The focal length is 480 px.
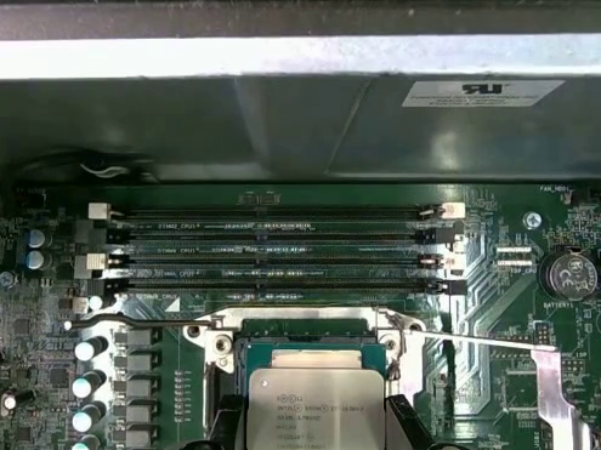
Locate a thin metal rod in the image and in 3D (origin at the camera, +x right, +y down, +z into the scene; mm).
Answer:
(476, 341), at (75, 50, 208)

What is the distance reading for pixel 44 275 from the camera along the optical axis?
20.4 centimetres

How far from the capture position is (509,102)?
11.0 cm

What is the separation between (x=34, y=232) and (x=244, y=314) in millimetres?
95

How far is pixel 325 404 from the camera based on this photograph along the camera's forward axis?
15.2 cm

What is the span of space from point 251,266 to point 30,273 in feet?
0.317

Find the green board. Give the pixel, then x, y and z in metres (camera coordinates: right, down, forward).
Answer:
(500, 288), at (0.086, 0.027, 0.211)

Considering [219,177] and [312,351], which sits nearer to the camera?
[312,351]

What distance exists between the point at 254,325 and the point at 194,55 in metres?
0.158

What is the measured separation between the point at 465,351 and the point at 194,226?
0.128 meters

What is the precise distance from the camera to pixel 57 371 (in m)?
0.200

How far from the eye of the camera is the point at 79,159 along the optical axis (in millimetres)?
172

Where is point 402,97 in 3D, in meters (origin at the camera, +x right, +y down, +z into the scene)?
(0.022, -0.028, 0.107)

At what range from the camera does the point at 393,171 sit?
0.654 ft

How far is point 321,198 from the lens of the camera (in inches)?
8.25

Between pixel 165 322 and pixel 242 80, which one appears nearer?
pixel 242 80

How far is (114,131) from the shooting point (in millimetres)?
146

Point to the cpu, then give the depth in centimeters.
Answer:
(315,425), 15.1 centimeters

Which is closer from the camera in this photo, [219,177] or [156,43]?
[156,43]

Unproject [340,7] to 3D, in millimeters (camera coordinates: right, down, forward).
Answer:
(5, -28, 61)
